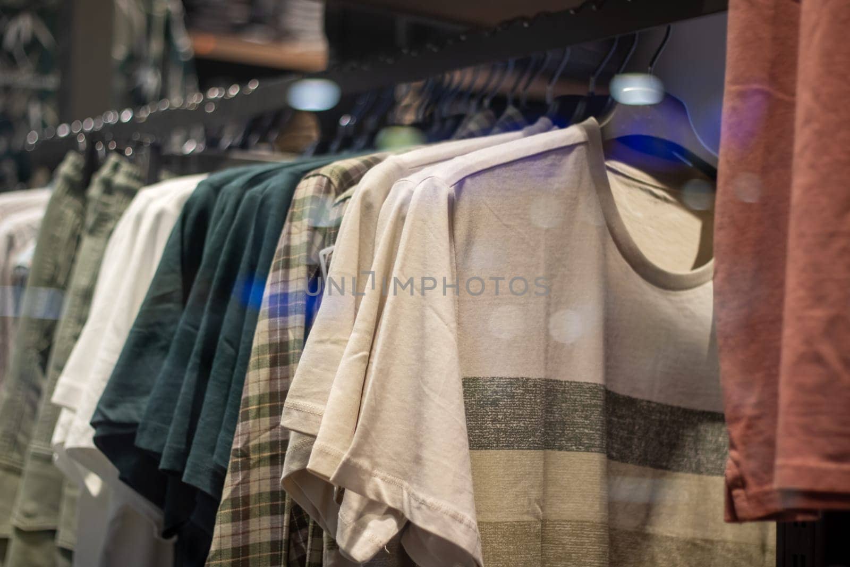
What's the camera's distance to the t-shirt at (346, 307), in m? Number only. 1.477
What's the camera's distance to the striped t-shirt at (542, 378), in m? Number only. 1.538
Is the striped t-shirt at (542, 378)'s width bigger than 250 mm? yes
